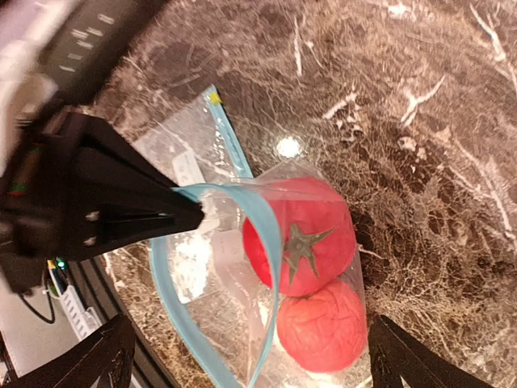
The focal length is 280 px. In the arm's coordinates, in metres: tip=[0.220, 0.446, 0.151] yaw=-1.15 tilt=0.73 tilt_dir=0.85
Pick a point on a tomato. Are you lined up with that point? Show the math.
Tomato: at (320, 326)
Going straight down, the gripper lands at: (298, 298)
Offset right in the picture ≈ 0.015 m
Offset up in the picture ≈ -0.017 m
Picture right, in the arm's axes = (cos(yaw), sin(yaw)) = (cos(-1.15), sin(-1.15)) = (0.408, -0.913)
Picture up, in the arm's axes = (-sin(yaw), cos(yaw)) = (0.913, 0.408)
Move = offset right · picture right + offset up · picture up = 0.015 · (0.408, -0.913) + (-0.017) · (0.913, 0.408) = (-0.009, -0.021) m
Goal = tip + move = (0.220, 0.446) + (-0.009, -0.021) = (0.211, 0.425) m
Distance to move = √((-0.009)² + (-0.021)²) = 0.023 m
Lined up (within 0.02 m)? 0.023 ≥ 0.02, so no
